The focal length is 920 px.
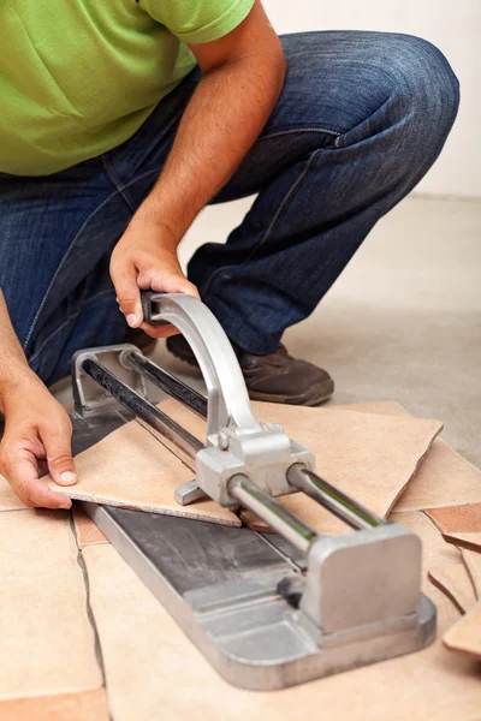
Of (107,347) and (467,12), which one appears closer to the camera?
(107,347)

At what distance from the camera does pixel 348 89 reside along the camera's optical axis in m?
1.68

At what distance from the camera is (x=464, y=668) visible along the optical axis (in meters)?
0.91

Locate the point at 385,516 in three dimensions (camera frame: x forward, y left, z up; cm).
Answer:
(121, -19, -20)

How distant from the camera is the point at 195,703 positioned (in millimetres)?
875

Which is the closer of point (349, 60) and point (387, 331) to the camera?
point (349, 60)

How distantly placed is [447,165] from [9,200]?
315cm

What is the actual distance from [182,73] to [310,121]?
0.91ft

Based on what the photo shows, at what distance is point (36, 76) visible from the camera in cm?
154

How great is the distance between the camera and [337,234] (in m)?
1.75

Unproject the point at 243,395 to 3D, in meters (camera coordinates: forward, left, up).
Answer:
(1.08, 0.00, -0.04)

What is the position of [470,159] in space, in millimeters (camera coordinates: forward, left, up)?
(4477, -1119, 979)

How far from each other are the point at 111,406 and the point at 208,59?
24.4 inches

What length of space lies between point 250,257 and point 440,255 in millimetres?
1525

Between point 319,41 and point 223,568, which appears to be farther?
point 319,41

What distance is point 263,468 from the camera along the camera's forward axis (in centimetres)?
103

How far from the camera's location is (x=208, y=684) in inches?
35.4

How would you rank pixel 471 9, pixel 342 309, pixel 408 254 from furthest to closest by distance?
pixel 471 9, pixel 408 254, pixel 342 309

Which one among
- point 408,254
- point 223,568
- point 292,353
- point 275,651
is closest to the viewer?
point 275,651

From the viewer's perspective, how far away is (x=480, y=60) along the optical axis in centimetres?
434

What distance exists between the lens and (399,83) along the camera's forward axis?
1.65 metres

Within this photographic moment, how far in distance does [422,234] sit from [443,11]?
1351 mm

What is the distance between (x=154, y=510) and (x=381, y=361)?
3.35 ft
